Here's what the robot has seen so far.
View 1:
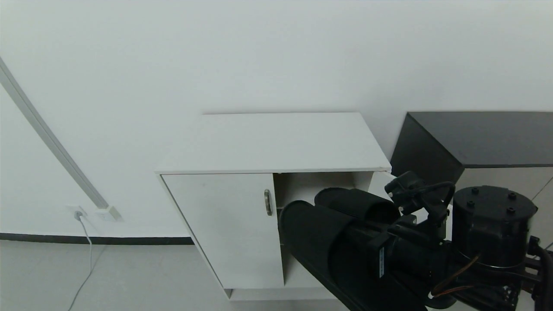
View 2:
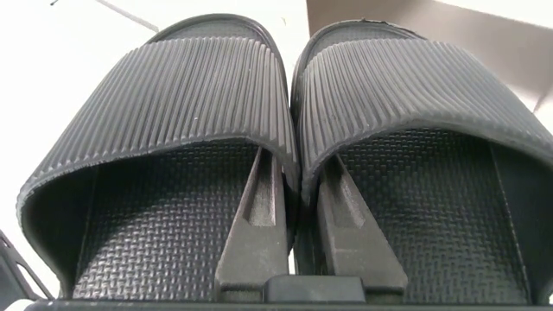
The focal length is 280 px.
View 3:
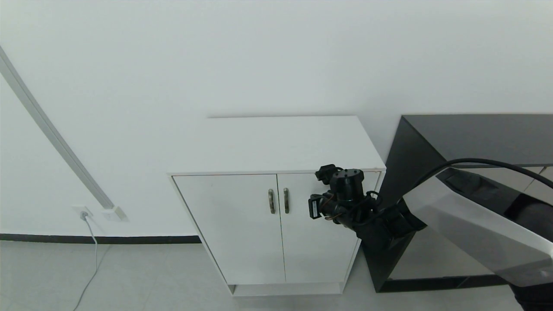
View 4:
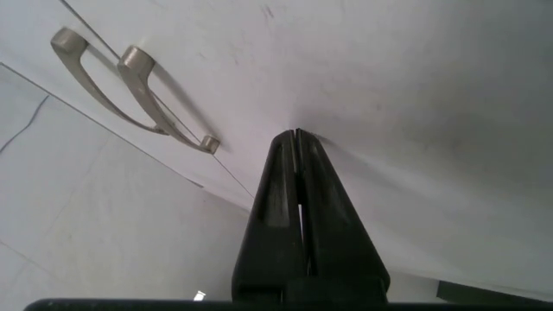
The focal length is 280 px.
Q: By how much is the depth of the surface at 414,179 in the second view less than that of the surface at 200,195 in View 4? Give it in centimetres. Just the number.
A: 67.7
